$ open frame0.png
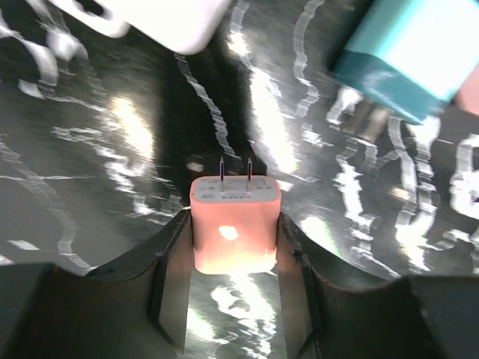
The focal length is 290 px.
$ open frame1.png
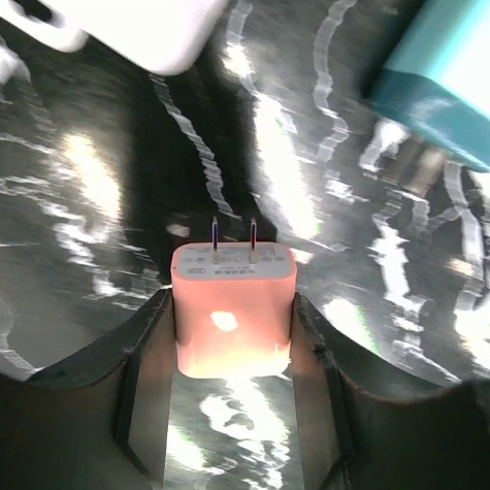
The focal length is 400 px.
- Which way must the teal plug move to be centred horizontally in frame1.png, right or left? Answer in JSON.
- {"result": "left"}
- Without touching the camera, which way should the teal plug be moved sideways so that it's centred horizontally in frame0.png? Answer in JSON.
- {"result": "left"}
